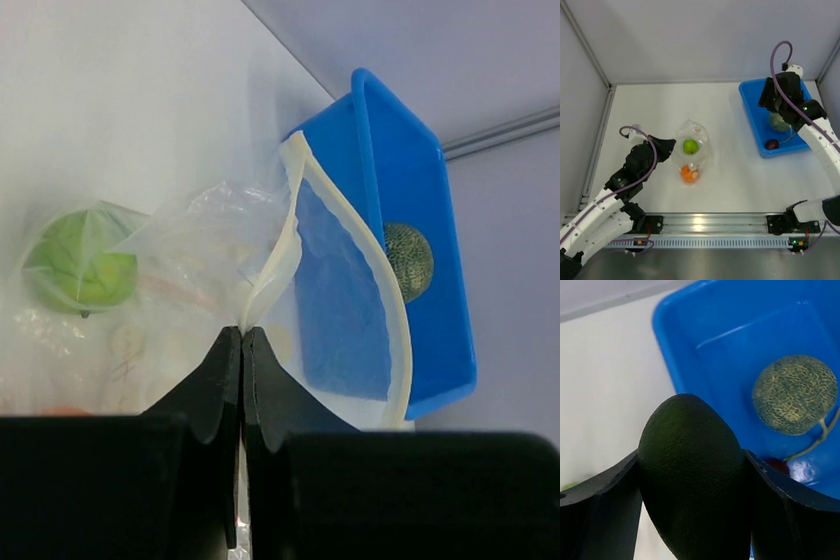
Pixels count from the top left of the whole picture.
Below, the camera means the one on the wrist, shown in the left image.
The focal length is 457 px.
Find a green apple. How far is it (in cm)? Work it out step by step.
Pixel: (80, 262)
Endpoints: (70, 313), (94, 204)
Span in the image = √((94 − 70)² + (313 − 204)²) = 112 px
Physical span ≈ 7.4 cm
Distance = focal length × physical span ÷ span in the image = 457 × 7.4 ÷ 112 = 30.2 cm
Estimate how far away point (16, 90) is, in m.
0.324
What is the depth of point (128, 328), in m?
0.365
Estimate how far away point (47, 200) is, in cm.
32.9
